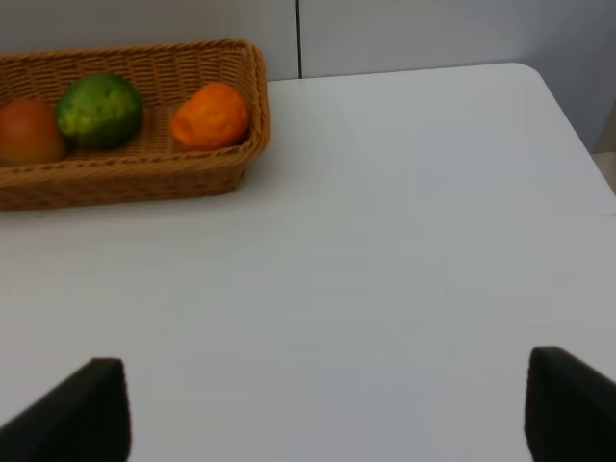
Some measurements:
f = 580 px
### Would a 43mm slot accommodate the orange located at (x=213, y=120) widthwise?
No

